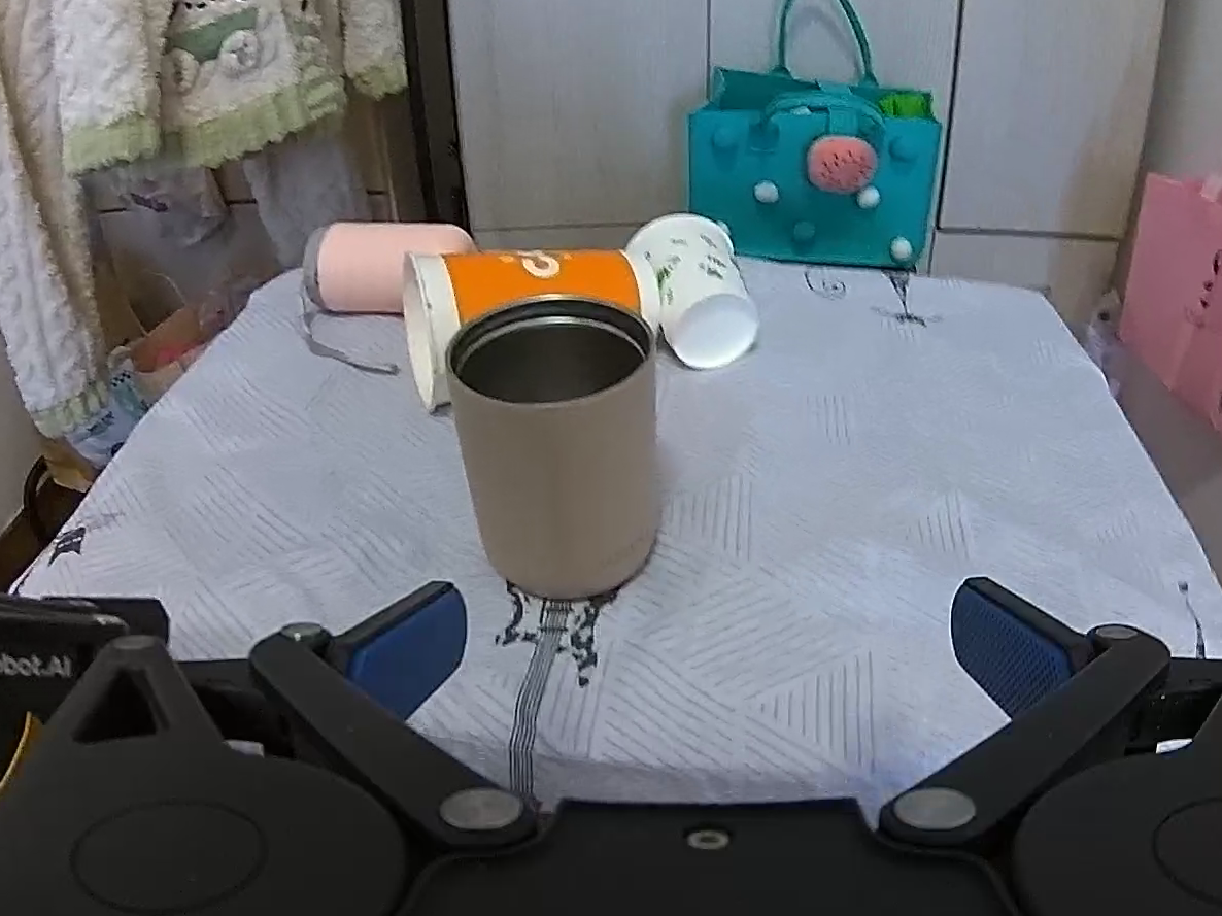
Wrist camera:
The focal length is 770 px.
**Question:** In the wrist camera image, does the brown cup need to be moved right or left to be at the teal felt bag at <810, 170>?
**Answer:** right

**Question:** left or right: which way does the pink paper bag at <1217, 272> go to reach the teal felt bag at <810, 170>?
**Answer:** left

**Question:** Can you confirm whether the brown cup is narrower than 100mm?
**Answer:** yes

**Question:** in terms of distance from the camera, is the brown cup farther or closer than the pink paper bag at <1217, 272>?
**Answer:** closer

**Question:** Does sliding the teal felt bag at <810, 170> across to the brown cup bring it closer to the camera or take it farther from the camera?
**Answer:** closer

**Question:** In screen terms, is the teal felt bag at <810, 170> up or down from the brown cup?
**Answer:** up

